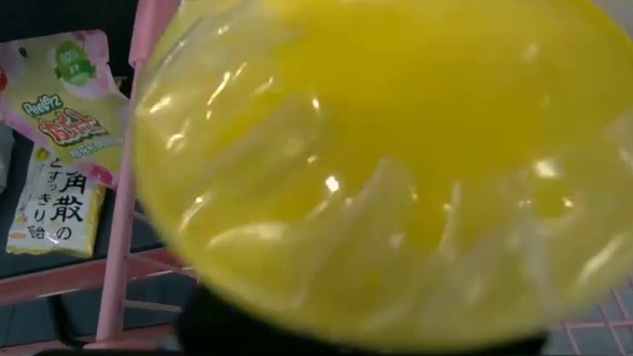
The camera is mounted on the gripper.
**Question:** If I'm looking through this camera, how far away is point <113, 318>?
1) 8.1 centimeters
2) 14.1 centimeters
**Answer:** 2) 14.1 centimeters

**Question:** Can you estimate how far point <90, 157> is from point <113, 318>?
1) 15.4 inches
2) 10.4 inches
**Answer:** 2) 10.4 inches

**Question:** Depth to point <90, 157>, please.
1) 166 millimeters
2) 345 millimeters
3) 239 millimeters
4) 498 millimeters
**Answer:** 2) 345 millimeters

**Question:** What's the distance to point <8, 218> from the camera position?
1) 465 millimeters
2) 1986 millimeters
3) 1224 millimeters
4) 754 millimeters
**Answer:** 1) 465 millimeters

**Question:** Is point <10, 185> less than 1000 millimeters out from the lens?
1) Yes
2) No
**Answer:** 1) Yes

